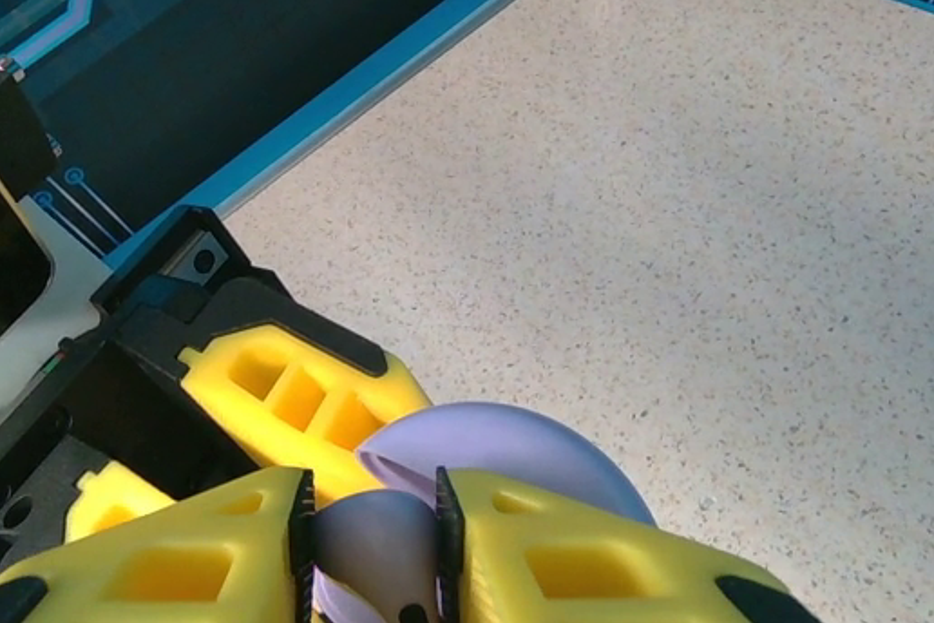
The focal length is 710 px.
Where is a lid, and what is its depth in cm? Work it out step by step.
Position in the image: (516, 453)
Opposite edges: (361, 446), (617, 467)
Span in pixels = √((617 - 361)² + (467 - 446)²) = 257 px
Actual span ≈ 3.6 cm
Distance = focal length · actual span / span in pixels = 710 · 3.6 / 257 = 9.9 cm
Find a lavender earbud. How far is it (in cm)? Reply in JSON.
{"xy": [381, 565], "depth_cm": 8.2}
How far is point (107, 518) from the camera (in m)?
0.12
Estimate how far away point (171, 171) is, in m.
0.73
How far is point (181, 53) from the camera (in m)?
0.67
